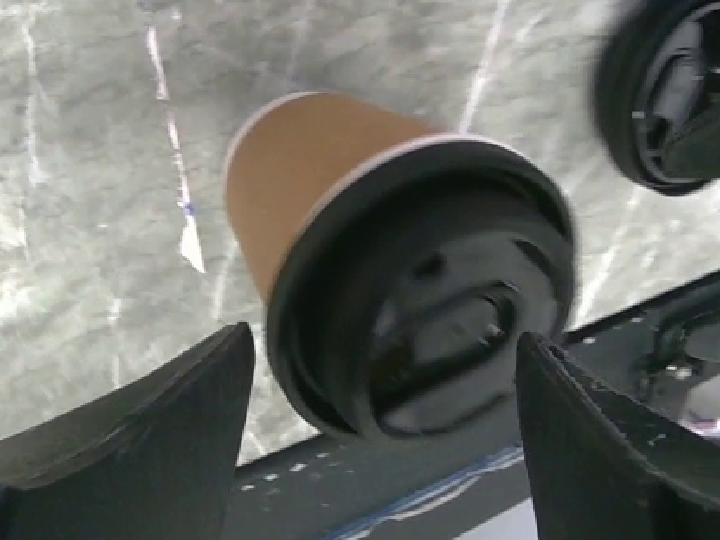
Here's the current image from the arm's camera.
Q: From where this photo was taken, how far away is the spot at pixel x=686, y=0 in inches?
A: 10.2
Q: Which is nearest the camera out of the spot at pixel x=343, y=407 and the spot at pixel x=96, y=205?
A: spot at pixel x=343, y=407
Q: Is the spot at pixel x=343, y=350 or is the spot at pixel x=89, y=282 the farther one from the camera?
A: spot at pixel x=89, y=282
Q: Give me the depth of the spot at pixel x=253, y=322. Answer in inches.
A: 10.8
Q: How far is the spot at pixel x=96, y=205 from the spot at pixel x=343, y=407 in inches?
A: 4.6
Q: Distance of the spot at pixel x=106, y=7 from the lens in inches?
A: 7.8
